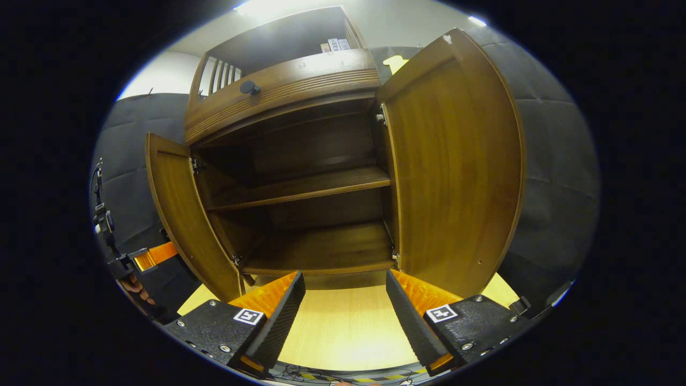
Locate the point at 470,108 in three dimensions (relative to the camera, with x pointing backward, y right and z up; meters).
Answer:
(-0.097, 0.106, 0.085)

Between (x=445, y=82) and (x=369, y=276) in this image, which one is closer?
(x=445, y=82)

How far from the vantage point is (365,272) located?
471 mm

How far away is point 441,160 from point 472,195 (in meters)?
0.064

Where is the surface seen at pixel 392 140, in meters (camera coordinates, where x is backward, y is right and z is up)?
(-0.314, 0.096, 0.128)

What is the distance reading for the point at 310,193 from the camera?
15.21 inches

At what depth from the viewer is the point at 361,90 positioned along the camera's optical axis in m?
0.289

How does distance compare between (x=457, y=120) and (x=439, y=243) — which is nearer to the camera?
(x=457, y=120)

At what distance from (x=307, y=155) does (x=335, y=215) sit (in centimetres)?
32.7

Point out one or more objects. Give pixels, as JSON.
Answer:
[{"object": "shoe cabinet", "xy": [300, 177]}]

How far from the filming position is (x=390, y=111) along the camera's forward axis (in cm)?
27.5

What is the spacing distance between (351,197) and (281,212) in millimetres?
353

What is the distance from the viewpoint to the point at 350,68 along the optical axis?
0.267 m

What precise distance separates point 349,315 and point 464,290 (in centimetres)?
39.2

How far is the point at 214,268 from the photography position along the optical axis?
0.388 m

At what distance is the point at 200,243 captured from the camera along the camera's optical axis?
1.194 ft

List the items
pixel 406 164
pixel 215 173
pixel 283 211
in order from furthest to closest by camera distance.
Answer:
1. pixel 283 211
2. pixel 215 173
3. pixel 406 164

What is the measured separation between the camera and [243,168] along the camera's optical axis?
62.9 centimetres
